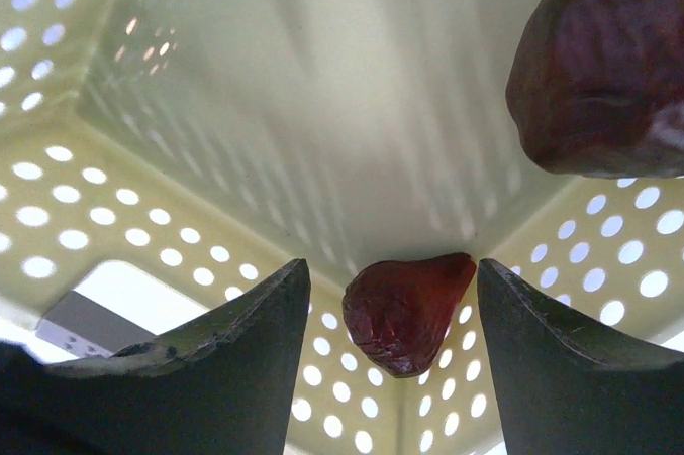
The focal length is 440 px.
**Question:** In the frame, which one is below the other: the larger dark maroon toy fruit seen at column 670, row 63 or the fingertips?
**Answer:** the fingertips

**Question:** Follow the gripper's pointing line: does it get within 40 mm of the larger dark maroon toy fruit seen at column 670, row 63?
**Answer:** no

